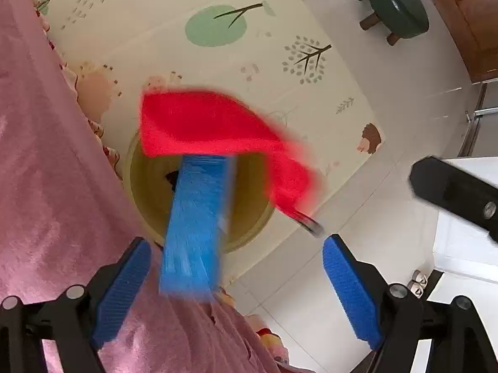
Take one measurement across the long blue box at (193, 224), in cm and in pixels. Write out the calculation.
Physical size ~ 5.1 cm
Endpoints: (168, 221), (225, 229)
Size in pixels = sqrt((225 - 168)**2 + (229 - 221)**2) = 58 px
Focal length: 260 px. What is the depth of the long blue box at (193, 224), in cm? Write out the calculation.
Distance = focal length * physical size / size in pixels = 260 * 5.1 / 58 = 22.9 cm
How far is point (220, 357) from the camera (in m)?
0.220
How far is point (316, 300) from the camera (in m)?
0.830
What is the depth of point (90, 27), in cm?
59.7
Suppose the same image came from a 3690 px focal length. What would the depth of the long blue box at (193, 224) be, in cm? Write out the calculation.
Distance = focal length * physical size / size in pixels = 3690 * 5.1 / 58 = 324.5 cm
